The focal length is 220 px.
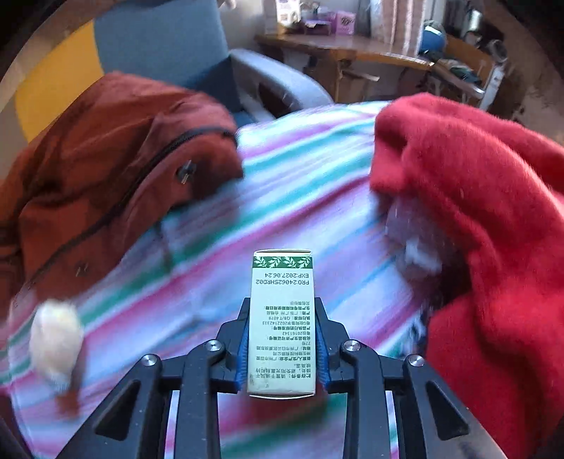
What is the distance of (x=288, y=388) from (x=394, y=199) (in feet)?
0.428

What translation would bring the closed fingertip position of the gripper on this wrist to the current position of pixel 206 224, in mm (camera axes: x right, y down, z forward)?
(-55, -54, 21)

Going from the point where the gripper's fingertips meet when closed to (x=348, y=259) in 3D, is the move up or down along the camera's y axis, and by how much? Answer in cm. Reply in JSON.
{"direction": "up", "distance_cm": 2.9}

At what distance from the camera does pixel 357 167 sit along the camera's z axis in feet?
0.560

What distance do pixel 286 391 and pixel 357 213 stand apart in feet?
0.408

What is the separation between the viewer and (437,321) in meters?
0.100

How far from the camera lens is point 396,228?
132 mm

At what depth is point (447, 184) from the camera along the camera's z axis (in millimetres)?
92

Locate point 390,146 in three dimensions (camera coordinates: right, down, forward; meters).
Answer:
(0.090, -0.083, 0.148)

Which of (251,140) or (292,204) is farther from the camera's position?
(251,140)

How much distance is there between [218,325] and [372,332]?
9.2 cm

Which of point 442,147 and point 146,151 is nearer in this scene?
point 442,147

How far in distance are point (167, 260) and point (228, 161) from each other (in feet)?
0.266

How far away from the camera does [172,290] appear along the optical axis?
129 millimetres

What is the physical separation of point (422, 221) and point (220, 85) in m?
0.688

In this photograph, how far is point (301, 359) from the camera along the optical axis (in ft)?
0.275

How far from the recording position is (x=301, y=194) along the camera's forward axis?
0.521 ft

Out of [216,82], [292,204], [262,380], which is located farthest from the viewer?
[216,82]

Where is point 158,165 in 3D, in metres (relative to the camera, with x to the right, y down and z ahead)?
(-0.079, -0.053, 0.117)

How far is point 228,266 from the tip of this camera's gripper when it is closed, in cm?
4.3

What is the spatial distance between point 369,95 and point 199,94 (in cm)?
76.9

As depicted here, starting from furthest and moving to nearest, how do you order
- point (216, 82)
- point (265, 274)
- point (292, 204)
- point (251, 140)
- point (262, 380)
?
point (216, 82) > point (251, 140) > point (292, 204) > point (265, 274) > point (262, 380)

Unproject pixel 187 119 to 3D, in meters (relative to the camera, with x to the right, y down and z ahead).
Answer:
(-0.066, -0.090, 0.123)

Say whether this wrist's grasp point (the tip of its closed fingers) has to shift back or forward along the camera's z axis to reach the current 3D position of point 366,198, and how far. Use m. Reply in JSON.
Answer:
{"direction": "forward", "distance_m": 0.026}

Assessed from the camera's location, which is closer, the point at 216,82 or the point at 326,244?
the point at 326,244

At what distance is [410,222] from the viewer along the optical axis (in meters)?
0.120

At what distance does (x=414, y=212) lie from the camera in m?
0.116
